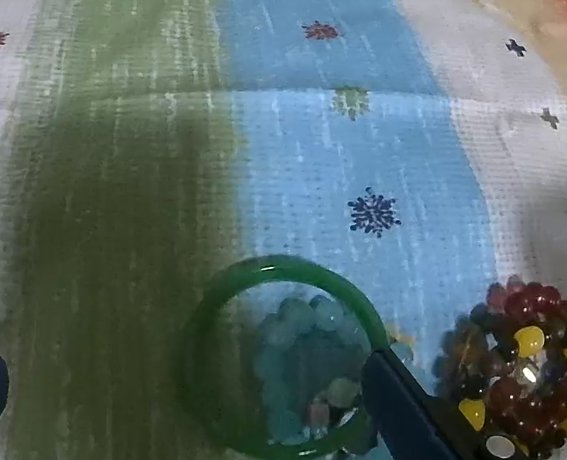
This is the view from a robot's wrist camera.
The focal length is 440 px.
Is the gap between the camera and the spot at (236, 328) smaller than 7.6 cm? (Y/N) N.
Range to the spot at (241, 21) (centimeters)? Round it. 22 cm.
What's the camera depth reading for the spot at (156, 110) (centimeters)? Round it. 19 cm.
Less than 36 cm from the camera: is that where the spot at (409, 307) is? (Y/N) Y.
Which object, the spot at (55, 286) or the spot at (16, 400), has more distance to the camera? The spot at (55, 286).
